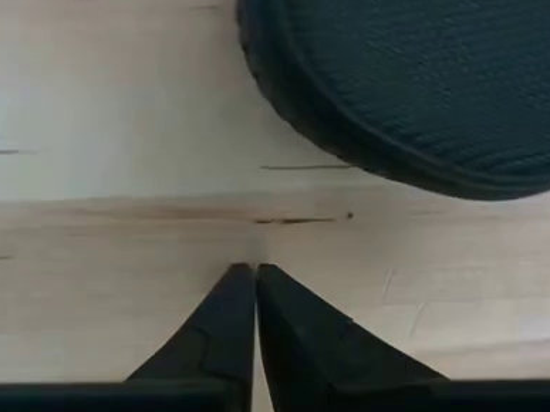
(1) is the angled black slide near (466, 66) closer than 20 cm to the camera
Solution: Yes.
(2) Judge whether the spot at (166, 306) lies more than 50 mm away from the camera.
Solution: Yes.
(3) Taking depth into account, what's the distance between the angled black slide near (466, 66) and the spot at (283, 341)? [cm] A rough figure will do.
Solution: Roughly 6 cm.
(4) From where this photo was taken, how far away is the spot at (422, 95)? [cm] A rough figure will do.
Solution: Roughly 9 cm.
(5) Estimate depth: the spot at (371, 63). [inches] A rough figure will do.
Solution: Roughly 3 in.
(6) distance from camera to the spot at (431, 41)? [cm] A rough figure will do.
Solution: Roughly 9 cm.
